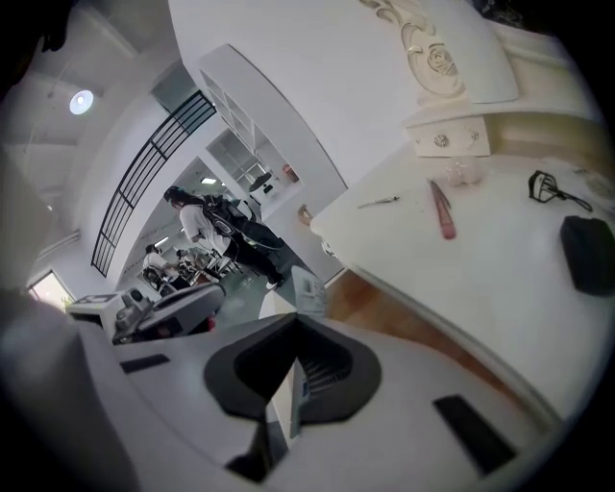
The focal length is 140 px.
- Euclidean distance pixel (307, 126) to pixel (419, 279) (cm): 101.9
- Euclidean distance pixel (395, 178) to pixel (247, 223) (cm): 130.3
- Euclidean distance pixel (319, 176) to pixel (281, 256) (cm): 155.3
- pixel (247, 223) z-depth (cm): 135.0
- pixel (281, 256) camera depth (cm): 226.0
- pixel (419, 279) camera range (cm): 11.6
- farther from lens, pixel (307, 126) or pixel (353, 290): pixel (307, 126)
